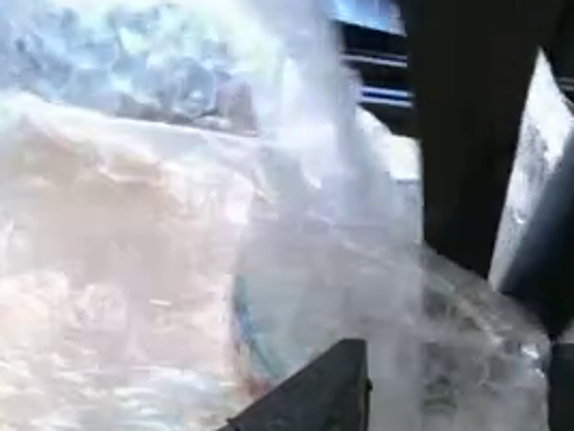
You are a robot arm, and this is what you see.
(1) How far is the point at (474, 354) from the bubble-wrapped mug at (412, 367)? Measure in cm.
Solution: ~1.1 centimetres.
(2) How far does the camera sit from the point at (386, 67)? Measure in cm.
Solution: ~37.0 centimetres.
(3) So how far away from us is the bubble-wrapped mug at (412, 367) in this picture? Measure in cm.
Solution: ~11.4 centimetres.
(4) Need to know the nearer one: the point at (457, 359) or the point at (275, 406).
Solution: The point at (275, 406).
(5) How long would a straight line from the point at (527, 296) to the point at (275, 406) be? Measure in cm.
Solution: ~5.5 centimetres.
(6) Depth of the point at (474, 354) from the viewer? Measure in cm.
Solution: ~11.2 centimetres.
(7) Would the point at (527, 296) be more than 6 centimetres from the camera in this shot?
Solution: Yes.
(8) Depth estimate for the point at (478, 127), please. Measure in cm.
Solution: ~10.4 centimetres.
